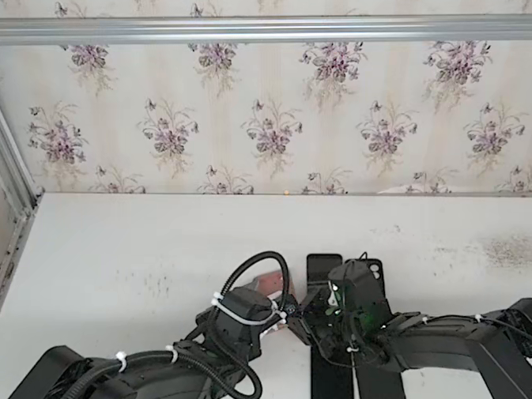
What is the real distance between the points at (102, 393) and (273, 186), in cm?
81.9
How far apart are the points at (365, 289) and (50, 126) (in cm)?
75.5
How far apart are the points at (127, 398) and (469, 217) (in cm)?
93.9
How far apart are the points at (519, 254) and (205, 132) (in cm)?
67.7
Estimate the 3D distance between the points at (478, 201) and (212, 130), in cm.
59.6
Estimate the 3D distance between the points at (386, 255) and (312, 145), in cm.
27.9
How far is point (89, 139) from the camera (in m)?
1.191
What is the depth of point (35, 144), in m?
1.195
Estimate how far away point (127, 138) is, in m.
1.197
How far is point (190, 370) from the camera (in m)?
0.635
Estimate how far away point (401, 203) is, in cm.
128.8
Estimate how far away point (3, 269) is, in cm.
116.3
